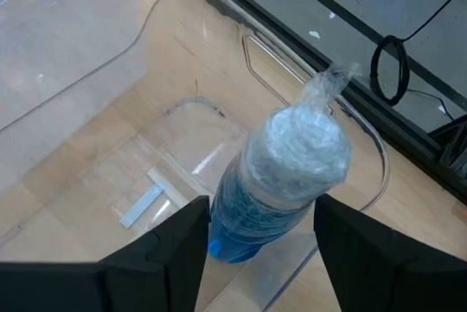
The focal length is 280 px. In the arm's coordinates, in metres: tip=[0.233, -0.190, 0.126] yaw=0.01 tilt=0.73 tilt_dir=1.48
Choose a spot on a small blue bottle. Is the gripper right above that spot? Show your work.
Small blue bottle: at (287, 173)
Going straight down, the gripper lands at: (259, 204)
Gap right in the picture ≈ 0.004 m
Gap up in the picture ≈ 0.004 m
Picture right, in the arm's axes = (cos(yaw), sin(yaw)) = (cos(0.01), sin(0.01)) = (1.000, 0.010)
Picture up, in the arm's axes = (-sin(yaw), cos(yaw)) = (-0.010, 1.000)
Move = gap right × picture right + gap up × picture up = 0.004 × (1.000, 0.010) + 0.004 × (-0.010, 1.000) = (0.004, 0.004) m
Target = tip + move = (0.233, -0.190) + (0.004, 0.004) = (0.237, -0.186) m
Distance to move = √(0.004² + 0.004²) = 0.006 m
Lined up (within 0.02 m)? 0.006 < 0.02, so yes
